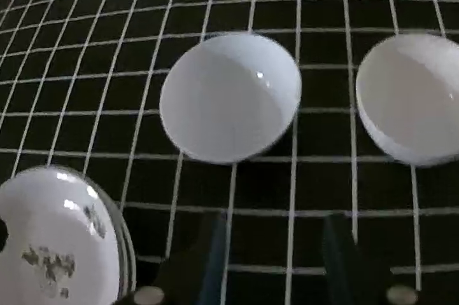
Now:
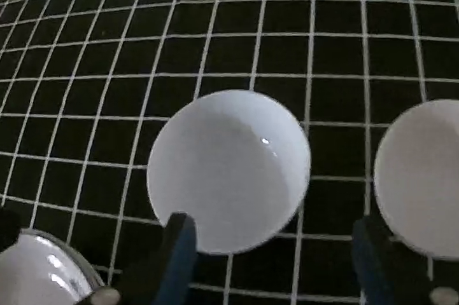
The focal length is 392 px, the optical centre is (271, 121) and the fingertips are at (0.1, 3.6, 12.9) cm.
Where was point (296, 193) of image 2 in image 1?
[289, 114]
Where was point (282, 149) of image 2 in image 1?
[275, 79]
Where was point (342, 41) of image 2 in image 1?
[325, 3]
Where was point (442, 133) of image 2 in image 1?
[410, 59]
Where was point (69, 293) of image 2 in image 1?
[85, 225]
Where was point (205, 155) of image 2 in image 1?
[207, 88]
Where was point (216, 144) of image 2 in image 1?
[216, 79]
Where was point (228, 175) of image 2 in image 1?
[229, 107]
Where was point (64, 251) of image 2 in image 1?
[80, 181]
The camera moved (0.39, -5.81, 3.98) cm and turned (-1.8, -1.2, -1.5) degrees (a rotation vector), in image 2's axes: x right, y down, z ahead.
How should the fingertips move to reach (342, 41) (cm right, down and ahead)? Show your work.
Match in image 1: (325, 3)
Lens distortion: too large to triangulate
Estimated depth: about 32.3 cm
Right of the camera: about 6.0 cm
Down from the camera: about -6.8 cm
Offset = (right, down, depth) - fingertips = (6.0, -6.8, 32.3) - (0.1, 3.6, 12.9) = (5.9, -10.4, 19.4) cm
Would the fingertips close on that exact spot? no
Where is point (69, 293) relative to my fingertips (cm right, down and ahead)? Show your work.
Match in image 1: (85, 225)
Lens distortion: too large to triangulate
Estimated depth: about 24.1 cm
Right of the camera: about -14.9 cm
Down from the camera: about 12.7 cm
Offset = (right, down, depth) - fingertips = (-14.9, 12.7, 24.1) - (0.1, 3.6, 12.9) = (-15.0, 9.1, 11.2) cm
Would the fingertips close on that exact spot? no
